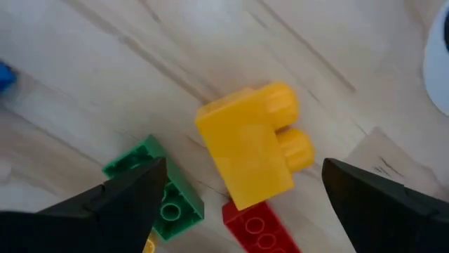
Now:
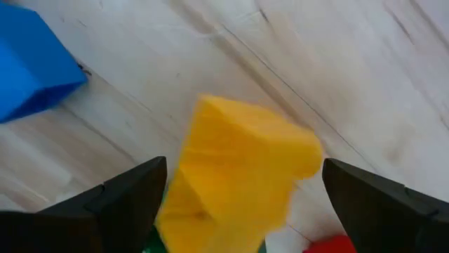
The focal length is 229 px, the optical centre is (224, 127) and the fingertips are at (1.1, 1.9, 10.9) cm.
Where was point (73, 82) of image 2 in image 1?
[3, 79]
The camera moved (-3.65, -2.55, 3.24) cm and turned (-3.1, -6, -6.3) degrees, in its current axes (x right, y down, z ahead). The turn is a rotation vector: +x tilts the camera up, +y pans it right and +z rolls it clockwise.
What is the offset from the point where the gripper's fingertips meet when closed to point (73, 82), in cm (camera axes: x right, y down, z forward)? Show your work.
Match in image 1: (3, 79)
Lens distortion: small
Corrected for the turn = (3, 79) rotated by (3.1, 6, 6.3) degrees = (49, 50)
Disparity in y = 50 - 82 = -32 px
Pixels from centre = 50 - 127 = -77 px
Depth = (focal length * move down - pixels from centre * move ahead) / disparity = (229 * (-2.55) - (-77) * 3.24) / (-32) = (-583.95 - (-249.48)) / (-32) = -334.47 / (-32) = 10.5 cm
Right of the camera = (x - centre x) * depth / focal length = (73 - 224) * 10.5 / 229 = -6.9 cm
Down from the camera = (y - centre y) * depth / focal length = (82 - 127) * 10.5 / 229 = -2.1 cm
From the fingertips = (right, down, depth) - fingertips = (-6.9, -2.1, 10.5) - (1.1, 1.9, 10.9) = (-8.0, -4.0, -0.4) cm
If I closed now, would that point be between the fingertips? no
